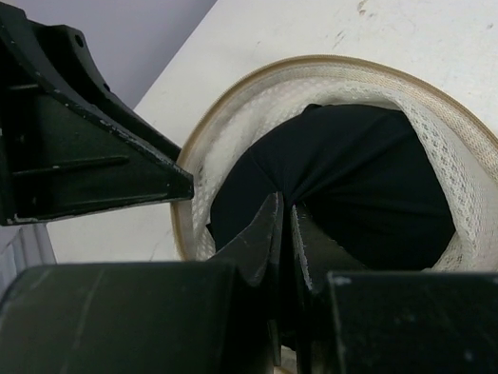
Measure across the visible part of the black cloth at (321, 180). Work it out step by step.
Actual size ≈ 9.7 cm
Edge pixels: (232, 169), (444, 196)
Size in the image = √((444 - 232)² + (196 - 169)²) = 214 px
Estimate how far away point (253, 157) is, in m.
0.18
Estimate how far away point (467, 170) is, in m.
0.15
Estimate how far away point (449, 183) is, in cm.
15.1
